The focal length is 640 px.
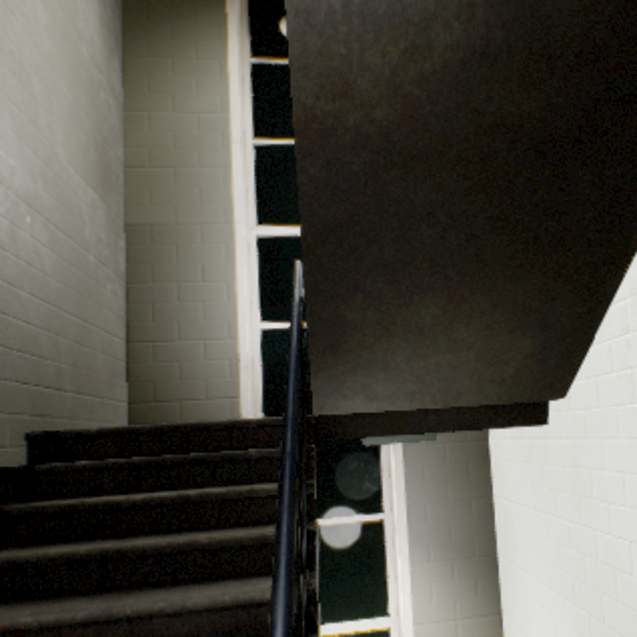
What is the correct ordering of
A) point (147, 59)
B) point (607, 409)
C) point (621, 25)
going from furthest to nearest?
1. point (147, 59)
2. point (607, 409)
3. point (621, 25)

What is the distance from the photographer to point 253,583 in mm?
2595

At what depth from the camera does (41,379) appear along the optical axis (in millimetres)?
3991

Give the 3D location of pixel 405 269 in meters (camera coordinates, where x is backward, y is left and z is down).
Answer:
(-2.80, -0.40, -0.21)

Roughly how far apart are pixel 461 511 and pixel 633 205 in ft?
11.7

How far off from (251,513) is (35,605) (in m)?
0.90

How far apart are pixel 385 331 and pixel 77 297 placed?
2.42 metres

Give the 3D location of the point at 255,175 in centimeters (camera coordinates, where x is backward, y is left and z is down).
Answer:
(-614, 50, -127)

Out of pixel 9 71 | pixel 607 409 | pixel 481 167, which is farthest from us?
pixel 9 71

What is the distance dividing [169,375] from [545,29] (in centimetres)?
433

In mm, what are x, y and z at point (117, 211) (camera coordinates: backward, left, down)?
(-5672, 1546, -835)

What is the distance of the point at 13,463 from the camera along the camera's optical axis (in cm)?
358

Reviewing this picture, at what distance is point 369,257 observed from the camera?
2.75 meters

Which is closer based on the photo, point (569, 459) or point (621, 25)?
point (621, 25)

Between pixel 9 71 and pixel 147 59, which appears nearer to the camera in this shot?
pixel 9 71

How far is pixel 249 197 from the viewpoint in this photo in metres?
6.08

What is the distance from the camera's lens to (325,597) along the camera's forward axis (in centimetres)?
543

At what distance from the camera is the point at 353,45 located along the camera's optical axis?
206 cm

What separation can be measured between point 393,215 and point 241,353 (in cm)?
327

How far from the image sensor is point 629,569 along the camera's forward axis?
283 cm

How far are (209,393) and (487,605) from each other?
2.99m

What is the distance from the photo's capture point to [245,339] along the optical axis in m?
5.65

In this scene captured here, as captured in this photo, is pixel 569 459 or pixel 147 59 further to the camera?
pixel 147 59
